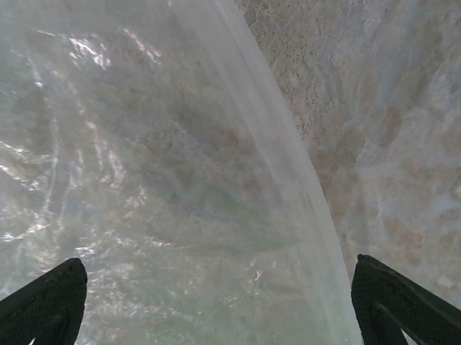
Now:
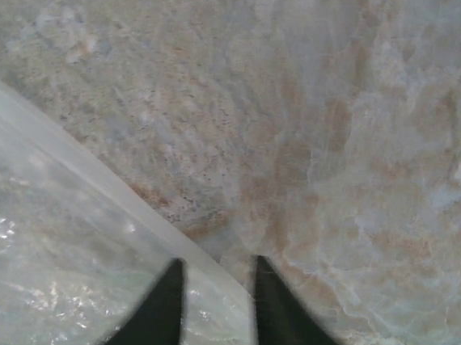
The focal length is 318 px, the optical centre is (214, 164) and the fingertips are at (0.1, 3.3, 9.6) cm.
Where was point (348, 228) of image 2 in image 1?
[371, 209]
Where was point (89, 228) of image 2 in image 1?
[182, 157]
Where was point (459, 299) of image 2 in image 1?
[431, 287]
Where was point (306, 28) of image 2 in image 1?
[393, 48]
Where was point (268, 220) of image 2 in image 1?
[319, 187]
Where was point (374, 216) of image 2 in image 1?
[392, 205]
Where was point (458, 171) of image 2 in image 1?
out of view
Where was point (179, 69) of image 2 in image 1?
[296, 51]
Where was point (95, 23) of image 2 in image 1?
out of view
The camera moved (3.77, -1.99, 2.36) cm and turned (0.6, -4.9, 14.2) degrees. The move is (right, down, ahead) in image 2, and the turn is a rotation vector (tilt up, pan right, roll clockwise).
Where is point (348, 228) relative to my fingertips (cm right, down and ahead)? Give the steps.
Match in image 1: (371, 209)
Lens distortion: small
Corrected for the turn = (371, 209) rotated by (-0.6, 4.9, -14.2) degrees = (413, 169)
Parallax in x = 413 − 348 = 65 px
Pixels from centre = 413 − 214 = 199 px
Depth = (focal length × move right − pixels from centre × move ahead) ÷ parallax = (318 × 3.77 − 199 × 2.36) ÷ 65 = (1198.86 − 469.64) ÷ 65 = 729.22 ÷ 65 = 11.2 cm
Right of the camera = (x − centre x) × depth ÷ focal length = (348 − 214) × 11.2 ÷ 318 = 4.7 cm
Down from the camera = (y − centre y) × depth ÷ focal length = (228 − 164) × 11.2 ÷ 318 = 2.3 cm
From the fingertips = (right, down, depth) − fingertips = (4.7, 2.3, 11.2) − (0.1, 3.3, 9.6) = (4.6, -1.0, 1.6) cm
Would the fingertips close on that exact spot? no
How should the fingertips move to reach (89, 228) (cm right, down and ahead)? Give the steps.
Match in image 1: (182, 157)
Lens distortion: small
Corrected for the turn = (182, 157) rotated by (-0.6, 4.9, -14.2) degrees = (209, 165)
Parallax in x = 209 − 89 = 120 px
Pixels from centre = 209 − 214 = -5 px
Depth = (focal length × move right − pixels from centre × move ahead) ÷ parallax = (318 × 3.77 − (-5) × 2.36) ÷ 120 = (1198.86 − (-11.8)) ÷ 120 = 1210.66 ÷ 120 = 10.1 cm
Right of the camera = (x − centre x) × depth ÷ focal length = (89 − 214) × 10.1 ÷ 318 = -4.0 cm
Down from the camera = (y − centre y) × depth ÷ focal length = (228 − 164) × 10.1 ÷ 318 = 2.0 cm
From the fingertips = (right, down, depth) − fingertips = (-4.0, 2.0, 10.1) − (0.1, 3.3, 9.6) = (-4.1, -1.3, 0.5) cm
Would the fingertips close on that exact spot? maybe
